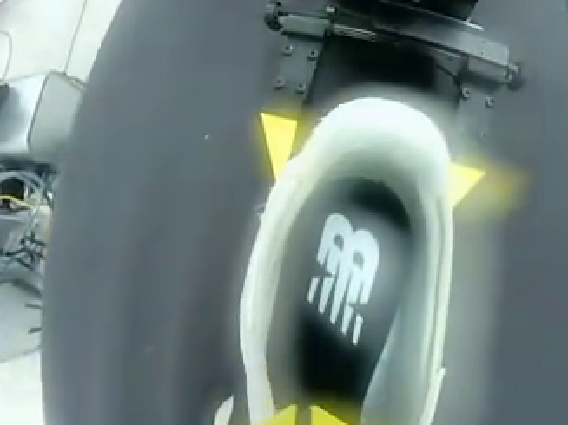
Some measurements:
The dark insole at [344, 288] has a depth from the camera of 169mm.
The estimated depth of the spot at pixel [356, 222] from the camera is 169mm.
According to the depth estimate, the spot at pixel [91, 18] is 1146mm from the camera.
